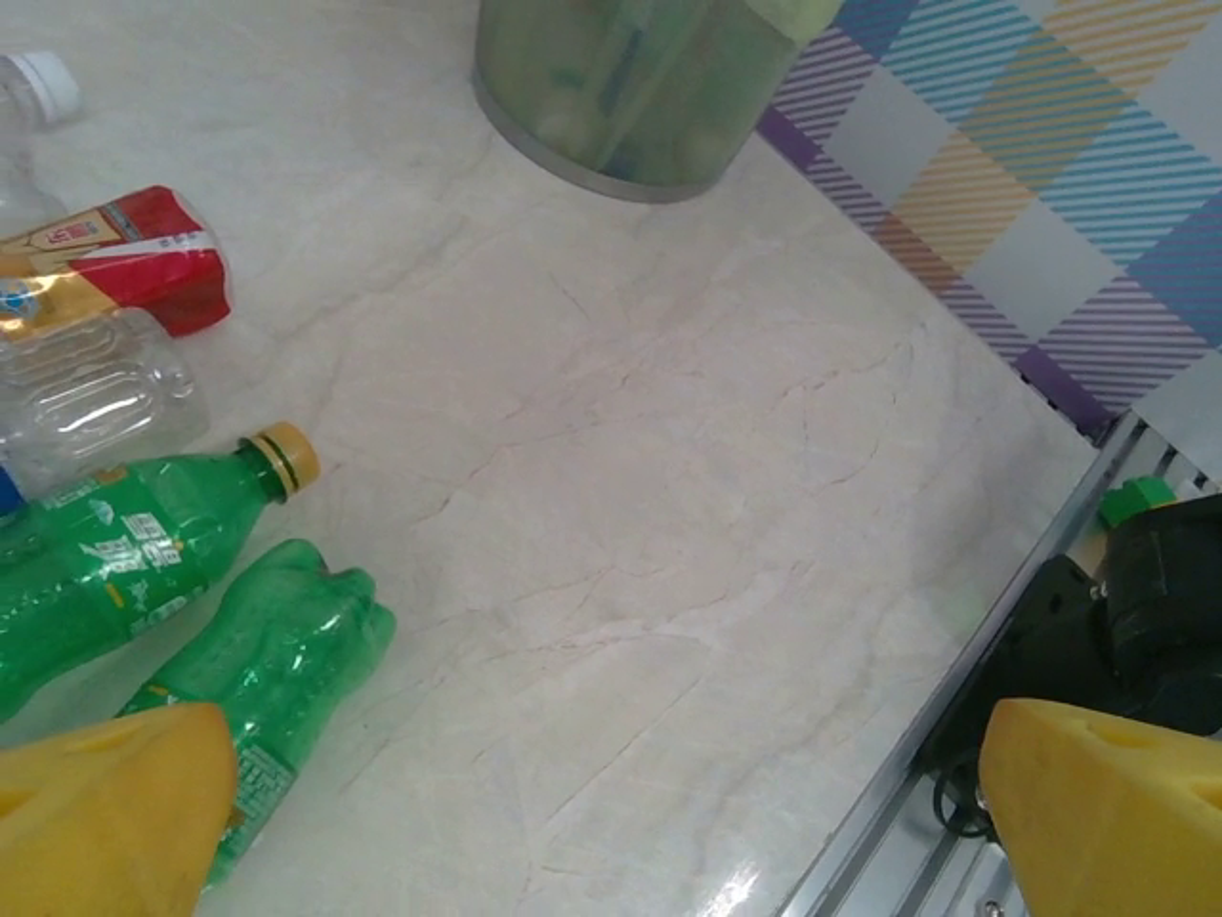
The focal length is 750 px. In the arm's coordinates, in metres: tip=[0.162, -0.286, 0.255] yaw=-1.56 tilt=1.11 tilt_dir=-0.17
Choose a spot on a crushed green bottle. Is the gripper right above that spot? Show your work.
Crushed green bottle: at (268, 669)
Spot straight below the gripper: (384, 911)
Offset right in the picture ≈ -0.055 m
Offset up in the picture ≈ 0.065 m
Picture right, in the arm's axes = (cos(yaw), sin(yaw)) = (cos(-1.56), sin(-1.56)) = (0.011, -1.000)
Picture up, in the arm's axes = (-sin(yaw), cos(yaw)) = (1.000, 0.011)
Move = offset right × picture right + offset up × picture up = -0.055 × (0.011, -1.000) + 0.065 × (1.000, 0.011) = (0.064, 0.056) m
Goal = tip + move = (0.162, -0.286) + (0.064, 0.056) = (0.226, -0.230) m
Distance to move = √(0.064² + 0.056²) = 0.085 m
Lined up (within 0.02 m)? 0.085 ≥ 0.02, so no
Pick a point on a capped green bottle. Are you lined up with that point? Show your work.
Capped green bottle: at (134, 554)
Spot straight below the gripper: (384, 911)
Offset right in the picture ≈ -0.107 m
Offset up in the picture ≈ 0.098 m
Picture right, in the arm's axes = (cos(yaw), sin(yaw)) = (cos(-1.56), sin(-1.56)) = (0.011, -1.000)
Picture up, in the arm's axes = (-sin(yaw), cos(yaw)) = (1.000, 0.011)
Move = offset right × picture right + offset up × picture up = -0.107 × (0.011, -1.000) + 0.098 × (1.000, 0.011) = (0.097, 0.108) m
Goal = tip + move = (0.162, -0.286) + (0.097, 0.108) = (0.259, -0.178) m
Distance to move = √(0.097² + 0.108²) = 0.145 m
Lined up (within 0.02 m)? 0.145 ≥ 0.02, so no
